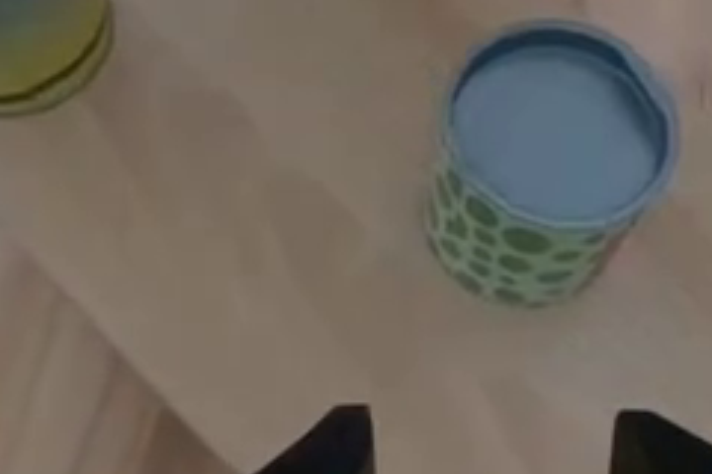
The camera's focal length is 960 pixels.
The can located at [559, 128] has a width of 6.0 centimetres.
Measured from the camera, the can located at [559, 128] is 26.0 centimetres away.
